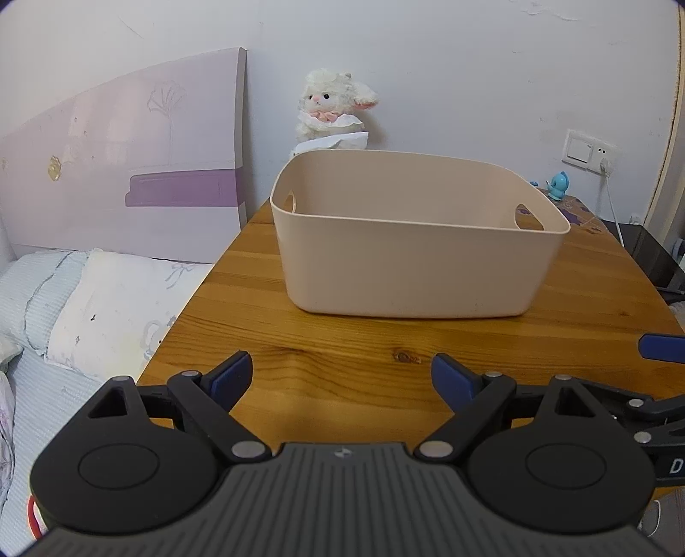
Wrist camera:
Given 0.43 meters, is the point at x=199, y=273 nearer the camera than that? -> no
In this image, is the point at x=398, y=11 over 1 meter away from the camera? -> no
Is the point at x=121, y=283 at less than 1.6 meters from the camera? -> yes
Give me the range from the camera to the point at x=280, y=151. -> 0.734 meters
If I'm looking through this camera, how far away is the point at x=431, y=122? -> 0.647 meters
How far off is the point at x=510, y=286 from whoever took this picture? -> 0.281 meters
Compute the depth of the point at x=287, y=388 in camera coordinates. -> 0.257 meters
